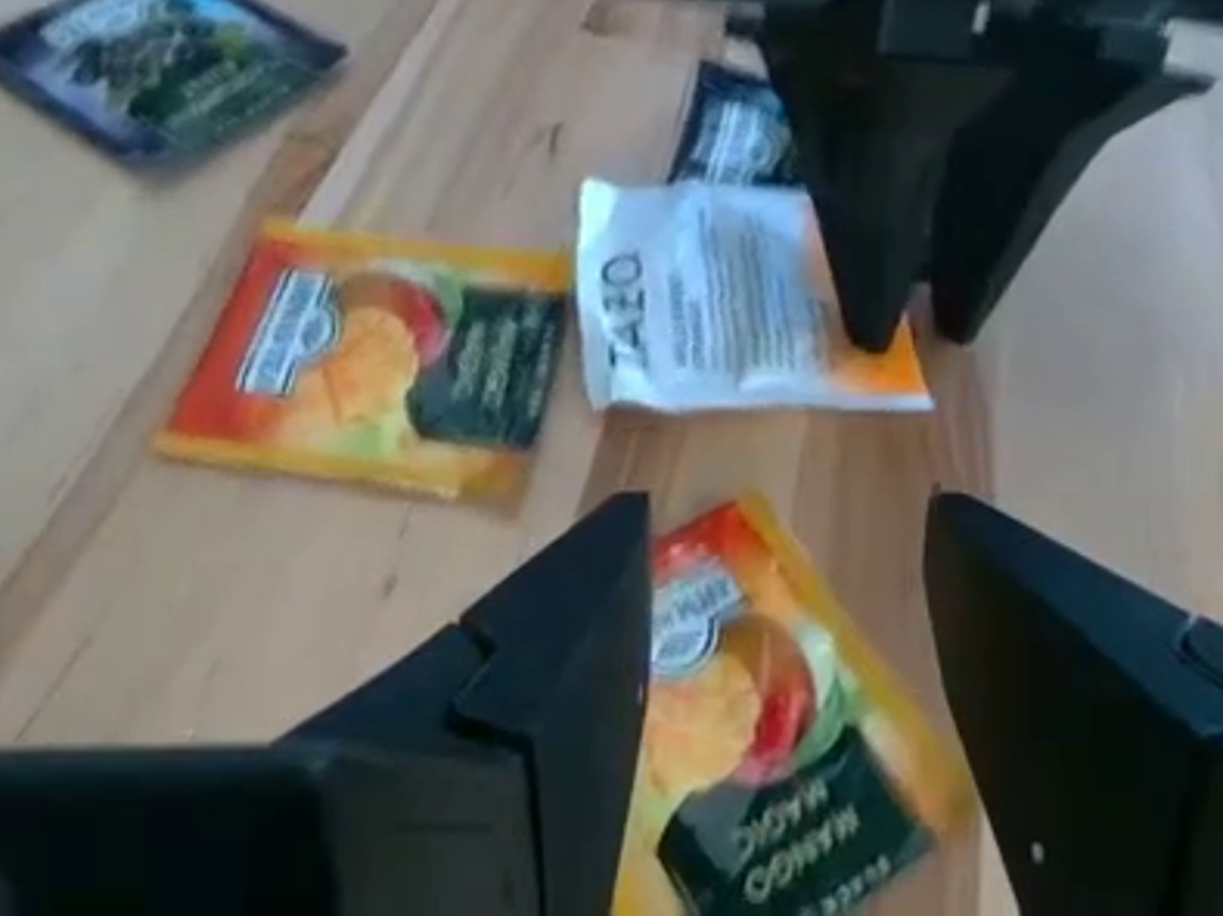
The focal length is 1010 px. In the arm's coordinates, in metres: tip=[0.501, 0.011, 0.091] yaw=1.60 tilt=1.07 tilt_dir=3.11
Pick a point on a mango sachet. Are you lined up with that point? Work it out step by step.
Mango sachet: pixel (755, 700)
Spot straight below the gripper: (715, 793)
Offset right in the image ≈ 0.008 m
Offset up in the image ≈ 0.018 m
Image right, in the arm's axes = (cos(yaw), sin(yaw)) = (cos(1.60), sin(1.60)) = (-0.029, 1.000)
Image up, in the arm's axes = (-sin(yaw), cos(yaw)) = (-1.000, -0.029)
Move = offset right × image right + offset up × image up = 0.008 × (-0.029, 1.000) + 0.018 × (-1.000, -0.029) = (-0.018, 0.007) m
Target = tip + move = (0.501, 0.011) + (-0.018, 0.007) = (0.483, 0.018) m
Distance to move = √((-0.018)² + 0.007²) = 0.019 m
Lined up (within 0.02 m)? 0.019 < 0.02, so yes
